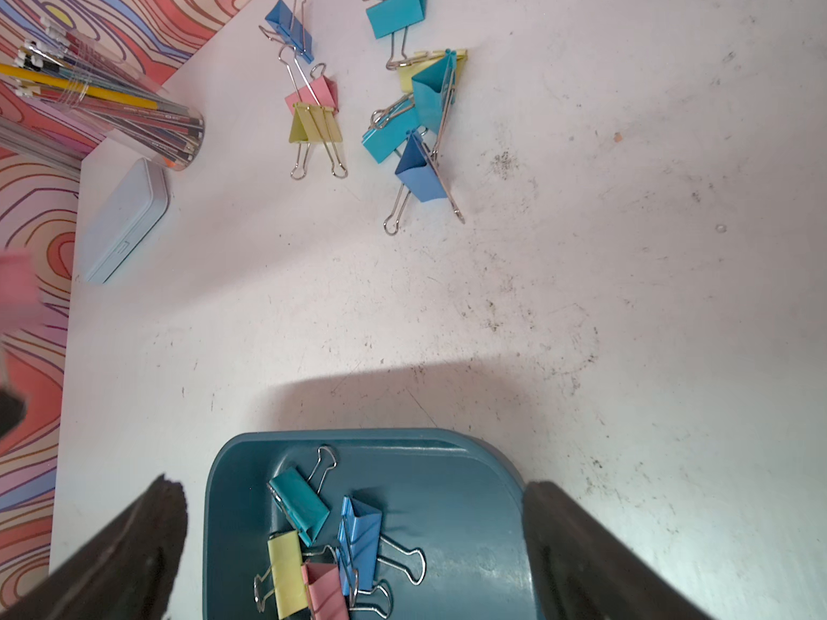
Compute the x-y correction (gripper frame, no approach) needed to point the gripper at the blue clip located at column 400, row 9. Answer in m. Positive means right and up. (0.033, 0.162)
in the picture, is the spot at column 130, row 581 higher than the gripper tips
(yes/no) no
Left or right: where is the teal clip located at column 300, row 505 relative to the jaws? left
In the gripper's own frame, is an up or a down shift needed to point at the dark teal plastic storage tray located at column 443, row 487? down
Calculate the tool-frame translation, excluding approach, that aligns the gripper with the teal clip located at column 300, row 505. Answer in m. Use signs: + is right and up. (-0.052, -0.190)
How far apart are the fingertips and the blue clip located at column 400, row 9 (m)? 0.380
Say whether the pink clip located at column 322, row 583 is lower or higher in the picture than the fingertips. lower
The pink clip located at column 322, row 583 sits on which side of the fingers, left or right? left
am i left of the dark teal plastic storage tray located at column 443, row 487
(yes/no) yes
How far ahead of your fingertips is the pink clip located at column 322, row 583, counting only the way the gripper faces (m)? 0.091
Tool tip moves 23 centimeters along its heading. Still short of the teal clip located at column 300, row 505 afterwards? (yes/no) no
